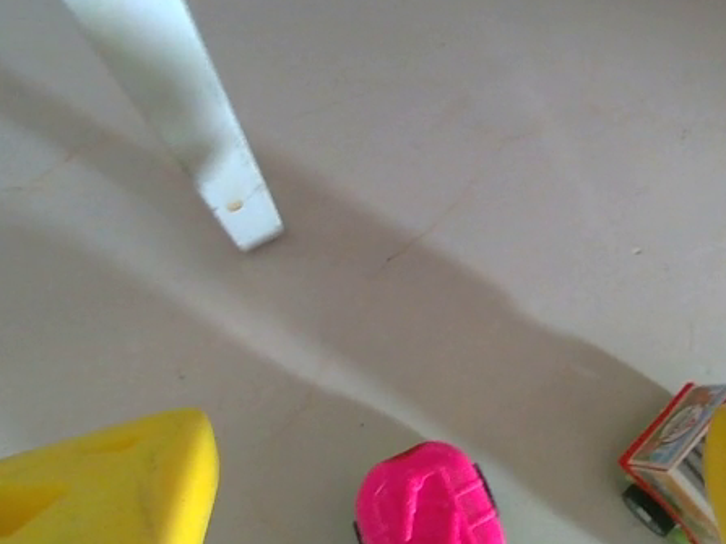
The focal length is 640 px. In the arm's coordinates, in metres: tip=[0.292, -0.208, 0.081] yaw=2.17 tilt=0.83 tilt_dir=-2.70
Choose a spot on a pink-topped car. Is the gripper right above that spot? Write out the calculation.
Pink-topped car: pixel (429, 513)
Going straight down, the gripper lands at: (430, 441)
Offset right in the image ~ 0.000 m
Offset up in the image ~ -0.013 m
Image right, in the arm's axes = (cos(yaw), sin(yaw)) = (cos(2.17), sin(2.17)) = (-0.564, 0.826)
Image up, in the arm's axes = (-sin(yaw), cos(yaw)) = (-0.826, -0.564)
Move = offset right * image right + offset up * image up = 0.000 * (-0.564, 0.826) + (-0.013) * (-0.826, -0.564) = (0.011, 0.007) m
Goal = tip + move = (0.292, -0.208) + (0.011, 0.007) = (0.303, -0.201) m
Distance to move = sqrt(0.011**2 + 0.007**2) = 0.013 m
Lined up (within 0.02 m)? 0.013 < 0.02, so yes
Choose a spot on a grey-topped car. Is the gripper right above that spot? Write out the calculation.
Grey-topped car: pixel (673, 450)
Going straight down, the gripper lands at: (430, 441)
Offset right in the image ~ 0.049 m
Offset up in the image ~ -0.002 m
Image right, in the arm's axes = (cos(yaw), sin(yaw)) = (cos(2.17), sin(2.17)) = (-0.564, 0.826)
Image up, in the arm's axes = (-sin(yaw), cos(yaw)) = (-0.826, -0.564)
Move = offset right * image right + offset up * image up = 0.049 * (-0.564, 0.826) + (-0.002) * (-0.826, -0.564) = (-0.026, 0.042) m
Goal = tip + move = (0.292, -0.208) + (-0.026, 0.042) = (0.266, -0.166) m
Distance to move = sqrt((-0.026)**2 + 0.042**2) = 0.049 m
Lined up (within 0.02 m)? 0.049 >= 0.02, so no
